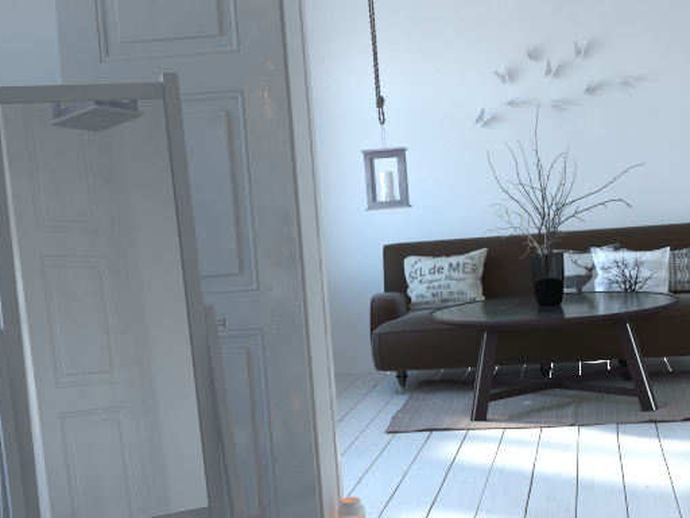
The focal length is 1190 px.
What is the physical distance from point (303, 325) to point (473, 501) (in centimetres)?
118

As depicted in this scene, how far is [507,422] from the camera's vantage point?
18.8 feet

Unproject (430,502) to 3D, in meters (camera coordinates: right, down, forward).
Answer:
(0.32, 0.90, 4.41)

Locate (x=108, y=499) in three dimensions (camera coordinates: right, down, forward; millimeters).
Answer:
(-570, 581, 2924)

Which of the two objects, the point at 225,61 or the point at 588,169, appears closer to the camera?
the point at 225,61

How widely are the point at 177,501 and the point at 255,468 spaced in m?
0.68

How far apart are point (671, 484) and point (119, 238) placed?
7.88 feet

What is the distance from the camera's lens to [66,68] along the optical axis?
361 centimetres

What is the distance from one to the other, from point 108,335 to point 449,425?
3067 mm

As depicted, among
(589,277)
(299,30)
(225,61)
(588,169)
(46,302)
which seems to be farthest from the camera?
(588,169)

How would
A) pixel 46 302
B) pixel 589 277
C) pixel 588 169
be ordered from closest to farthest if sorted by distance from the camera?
1. pixel 46 302
2. pixel 589 277
3. pixel 588 169

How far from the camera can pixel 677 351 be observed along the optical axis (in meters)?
6.41

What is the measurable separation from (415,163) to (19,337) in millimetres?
4970

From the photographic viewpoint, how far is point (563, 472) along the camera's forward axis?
468cm

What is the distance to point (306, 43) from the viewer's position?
3.93 metres

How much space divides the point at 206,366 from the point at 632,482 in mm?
2085

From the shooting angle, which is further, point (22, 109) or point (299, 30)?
point (299, 30)

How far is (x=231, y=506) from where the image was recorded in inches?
118

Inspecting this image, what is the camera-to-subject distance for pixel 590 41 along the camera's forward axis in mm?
7347

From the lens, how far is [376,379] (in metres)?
7.46

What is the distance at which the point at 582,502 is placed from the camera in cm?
422

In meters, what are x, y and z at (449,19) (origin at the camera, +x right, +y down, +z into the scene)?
(0.66, -1.51, 7.51)

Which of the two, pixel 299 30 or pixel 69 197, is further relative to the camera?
pixel 299 30
